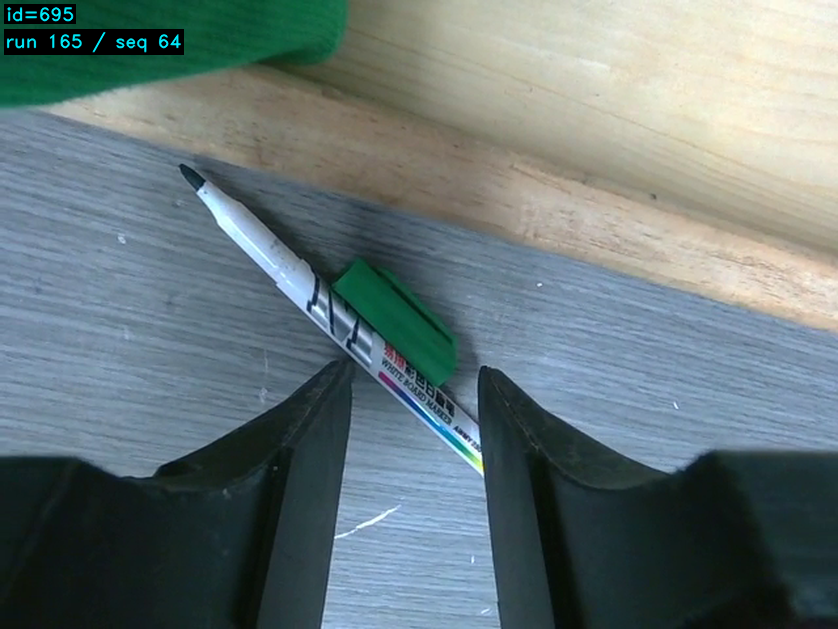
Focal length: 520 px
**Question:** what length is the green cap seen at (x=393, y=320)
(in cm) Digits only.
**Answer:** 4.2

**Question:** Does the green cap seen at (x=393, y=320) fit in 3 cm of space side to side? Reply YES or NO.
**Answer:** YES

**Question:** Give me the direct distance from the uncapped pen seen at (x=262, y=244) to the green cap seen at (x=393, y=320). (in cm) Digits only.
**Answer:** 4.0

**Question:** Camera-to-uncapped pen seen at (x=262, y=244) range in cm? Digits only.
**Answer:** 13.1

